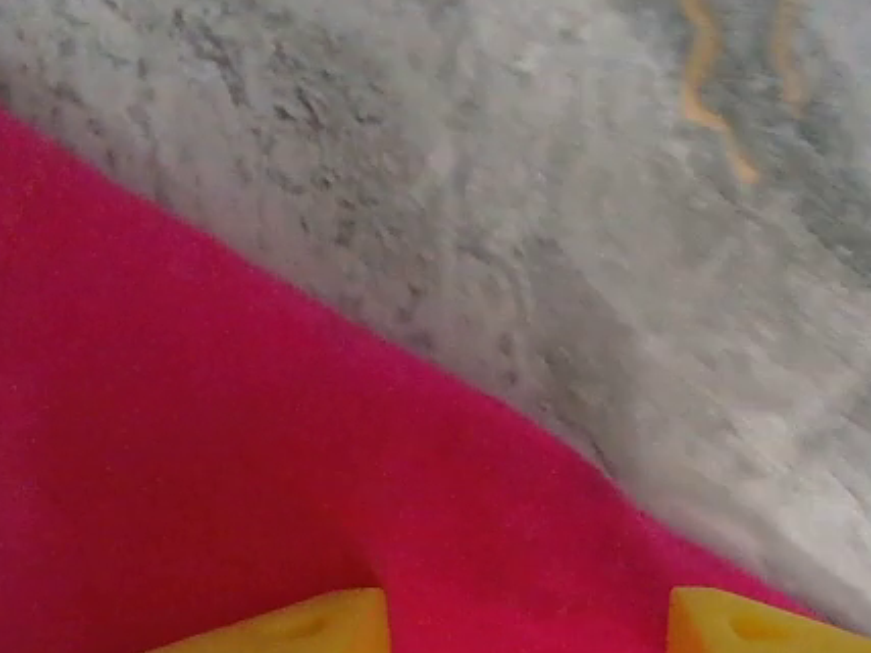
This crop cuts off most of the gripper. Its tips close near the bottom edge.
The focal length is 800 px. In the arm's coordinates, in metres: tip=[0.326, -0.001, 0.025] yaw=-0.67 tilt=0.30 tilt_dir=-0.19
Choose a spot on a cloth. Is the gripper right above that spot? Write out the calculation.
Cloth: at (98, 413)
Where the gripper would land: (521, 620)
Error right in the picture ≈ -0.041 m
Error up in the picture ≈ 0.031 m
Picture right, in the arm's axes = (cos(yaw), sin(yaw)) = (cos(-0.67), sin(-0.67)) = (0.784, -0.621)
Picture up, in the arm's axes = (-sin(yaw), cos(yaw)) = (0.621, 0.784)
Move = error right × picture right + error up × picture up = -0.041 × (0.784, -0.621) + 0.031 × (0.621, 0.784) = (-0.013, 0.050) m
Target = tip + move = (0.326, -0.001) + (-0.013, 0.050) = (0.313, 0.049) m
Distance to move = √((-0.013)² + 0.050²) = 0.052 m
Lined up (within 0.02 m)? 0.052 ≥ 0.02, so no
